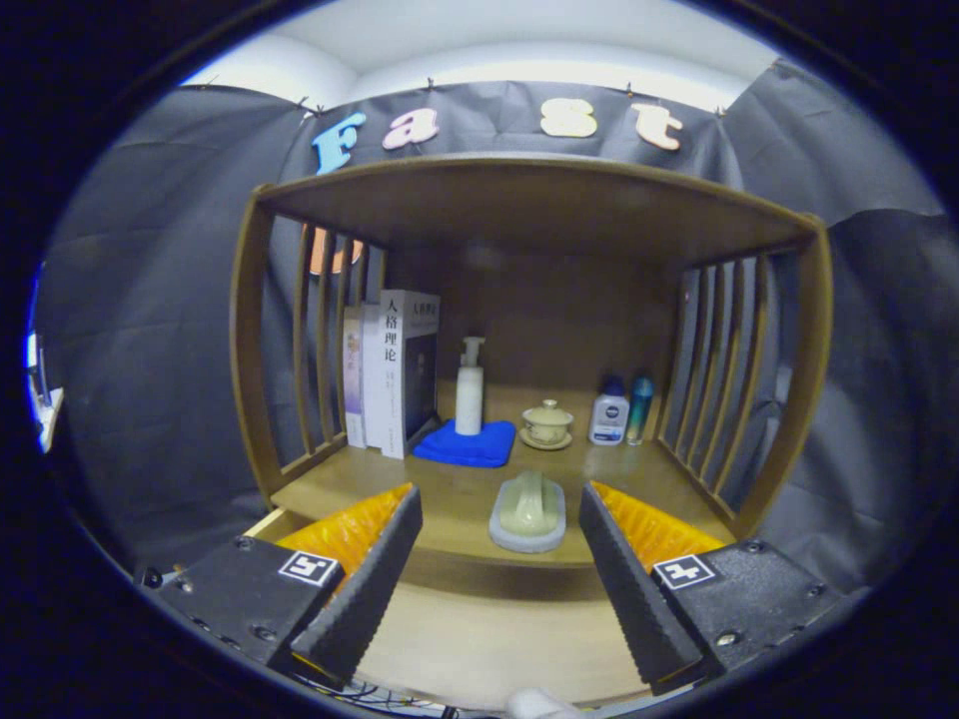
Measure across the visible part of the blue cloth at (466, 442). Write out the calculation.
True size ≈ 14.0 cm
Opposite edges: (421, 441), (513, 445)
Size in the image = sqrt((513 - 421)^2 + (445 - 441)^2) = 92 px
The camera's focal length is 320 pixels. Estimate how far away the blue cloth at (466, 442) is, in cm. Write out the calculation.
Distance from the camera = focal length * true size / size in the image = 320 * 14.0 / 92 = 48.7 cm
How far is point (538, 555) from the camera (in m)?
0.251
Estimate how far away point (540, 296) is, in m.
0.541
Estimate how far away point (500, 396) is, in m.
0.573
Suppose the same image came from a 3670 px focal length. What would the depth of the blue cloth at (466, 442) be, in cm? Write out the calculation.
Distance from the camera = focal length * true size / size in the image = 3670 * 14.0 / 92 = 558.5 cm
